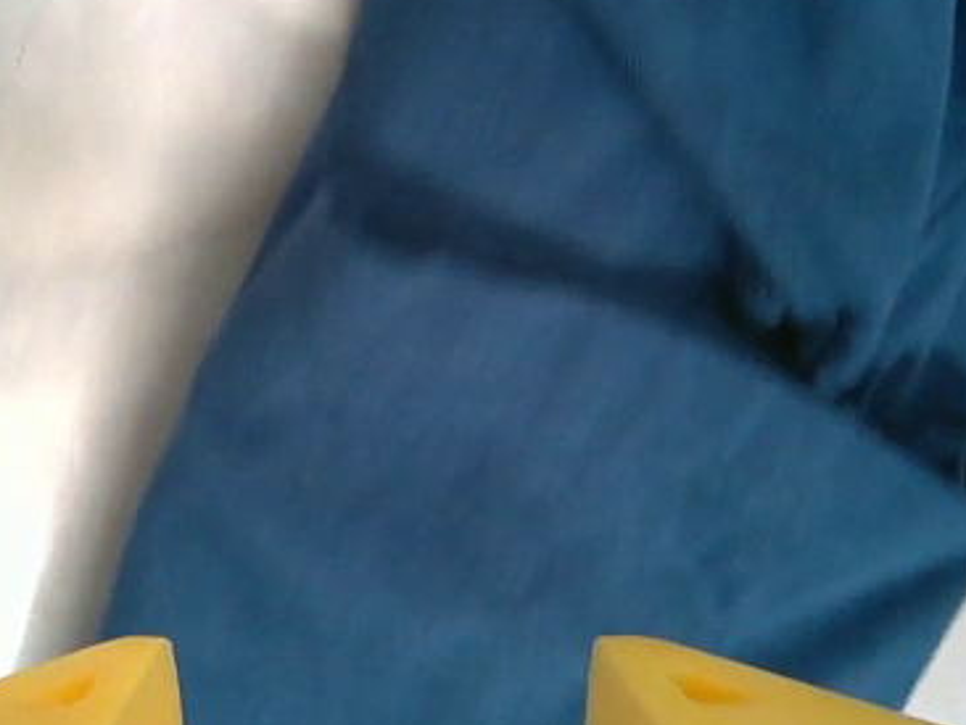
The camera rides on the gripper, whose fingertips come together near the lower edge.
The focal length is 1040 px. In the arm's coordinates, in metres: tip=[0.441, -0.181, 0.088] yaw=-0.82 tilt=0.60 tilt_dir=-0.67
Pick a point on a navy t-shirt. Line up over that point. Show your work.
Navy t-shirt: pixel (682, 193)
Going straight down, the gripper lands at: (119, 418)
Gap right in the picture ≈ 0.101 m
Gap up in the picture ≈ 0.018 m
Picture right, in the arm's axes = (cos(yaw), sin(yaw)) = (cos(-0.82), sin(-0.82)) = (0.682, -0.731)
Picture up, in the arm's axes = (-sin(yaw), cos(yaw)) = (0.731, 0.682)
Move = gap right × picture right + gap up × picture up = 0.101 × (0.682, -0.731) + 0.018 × (0.731, 0.682) = (0.082, -0.062) m
Target = tip + move = (0.441, -0.181) + (0.082, -0.062) = (0.523, -0.243) m
Length of the move = √(0.082² + (-0.062)²) = 0.103 m
Lined up before moving (within 0.02 m)? 0.103 ≥ 0.02, so no
